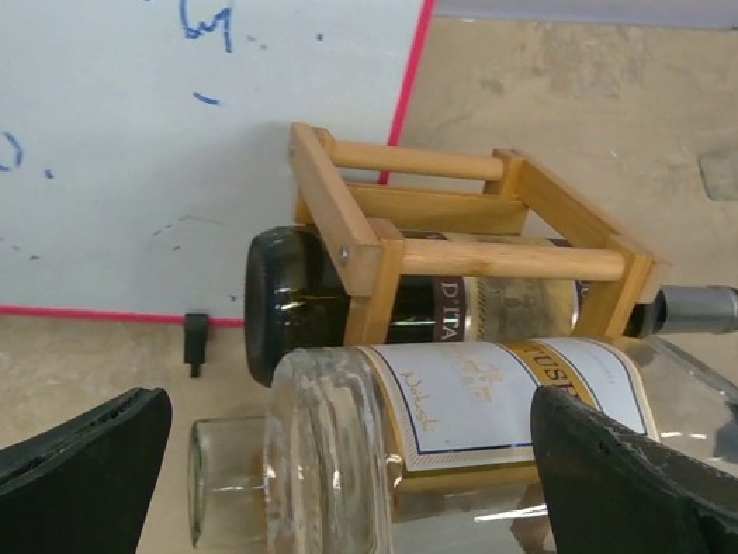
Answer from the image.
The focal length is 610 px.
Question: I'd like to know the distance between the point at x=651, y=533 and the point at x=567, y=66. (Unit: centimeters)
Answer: 57.4 cm

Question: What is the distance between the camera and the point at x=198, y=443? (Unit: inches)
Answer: 12.2 in

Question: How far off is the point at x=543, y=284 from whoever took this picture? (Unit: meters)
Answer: 0.277 m

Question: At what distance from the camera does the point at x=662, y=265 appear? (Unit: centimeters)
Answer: 23.3 cm

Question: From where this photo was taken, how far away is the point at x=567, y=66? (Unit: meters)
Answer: 0.583 m

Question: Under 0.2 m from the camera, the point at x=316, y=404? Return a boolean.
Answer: true

